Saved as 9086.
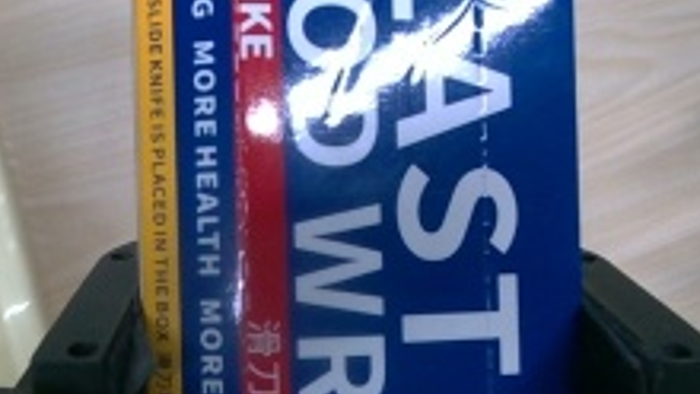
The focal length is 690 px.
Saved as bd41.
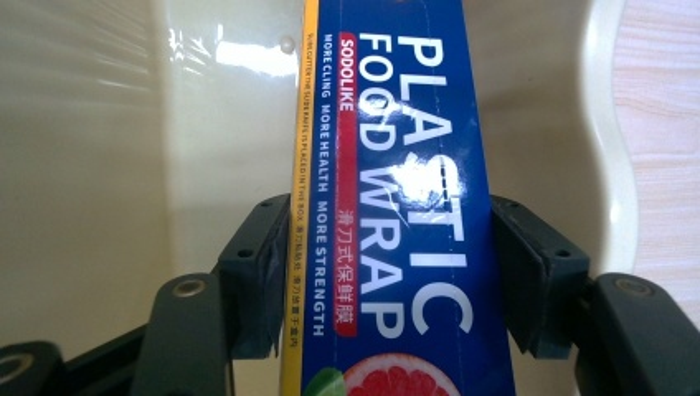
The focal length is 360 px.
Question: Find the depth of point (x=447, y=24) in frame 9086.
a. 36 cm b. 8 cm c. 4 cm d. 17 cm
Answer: b

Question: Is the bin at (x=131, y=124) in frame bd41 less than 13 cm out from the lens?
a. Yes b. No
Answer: b

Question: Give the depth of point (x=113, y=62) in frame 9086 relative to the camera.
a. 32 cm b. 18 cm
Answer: a

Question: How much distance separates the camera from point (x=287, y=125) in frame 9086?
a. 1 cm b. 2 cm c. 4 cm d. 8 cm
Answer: d

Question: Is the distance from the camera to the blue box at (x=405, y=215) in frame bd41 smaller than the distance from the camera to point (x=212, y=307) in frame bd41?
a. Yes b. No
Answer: b

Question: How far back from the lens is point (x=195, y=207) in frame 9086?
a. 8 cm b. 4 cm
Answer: a

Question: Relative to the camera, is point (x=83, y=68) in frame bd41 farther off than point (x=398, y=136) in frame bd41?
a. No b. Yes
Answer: b

